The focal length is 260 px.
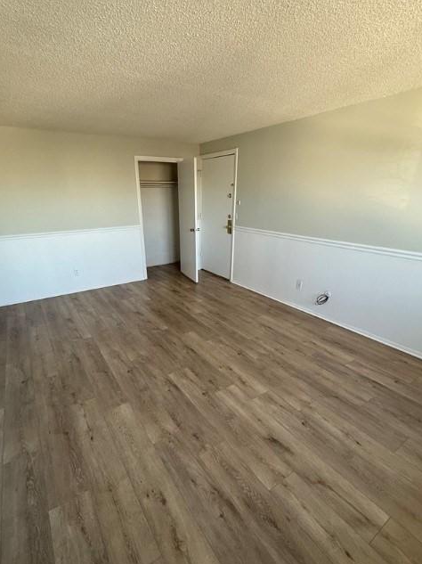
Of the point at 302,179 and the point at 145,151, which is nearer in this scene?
the point at 302,179

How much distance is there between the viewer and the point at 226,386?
2083 millimetres

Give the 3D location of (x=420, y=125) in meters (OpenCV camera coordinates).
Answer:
(1.71, -1.27, 2.33)

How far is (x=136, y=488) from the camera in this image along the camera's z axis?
1.31m

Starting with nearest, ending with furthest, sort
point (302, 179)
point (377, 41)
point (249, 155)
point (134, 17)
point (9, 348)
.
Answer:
1. point (134, 17)
2. point (377, 41)
3. point (9, 348)
4. point (302, 179)
5. point (249, 155)

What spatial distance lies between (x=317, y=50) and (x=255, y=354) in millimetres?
2250

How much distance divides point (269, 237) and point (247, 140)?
1394 millimetres

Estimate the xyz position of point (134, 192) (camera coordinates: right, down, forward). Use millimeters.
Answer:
(-1244, -1413, 4239)

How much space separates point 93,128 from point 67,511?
154 inches

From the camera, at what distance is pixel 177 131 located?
375 centimetres

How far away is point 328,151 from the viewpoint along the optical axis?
297 centimetres

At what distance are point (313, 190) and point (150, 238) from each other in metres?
3.23

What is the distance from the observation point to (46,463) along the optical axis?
55.5 inches

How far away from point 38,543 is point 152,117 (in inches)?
139

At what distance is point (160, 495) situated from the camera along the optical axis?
4.19 ft

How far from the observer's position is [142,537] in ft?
3.63

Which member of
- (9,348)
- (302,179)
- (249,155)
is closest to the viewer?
(9,348)

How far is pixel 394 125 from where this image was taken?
247 cm

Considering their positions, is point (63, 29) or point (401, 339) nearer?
point (63, 29)

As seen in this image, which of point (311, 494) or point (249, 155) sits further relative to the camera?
point (249, 155)

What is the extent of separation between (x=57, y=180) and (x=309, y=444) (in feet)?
13.6

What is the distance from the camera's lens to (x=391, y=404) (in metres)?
1.97

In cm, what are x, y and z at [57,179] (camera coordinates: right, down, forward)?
(-213, -139, 358)
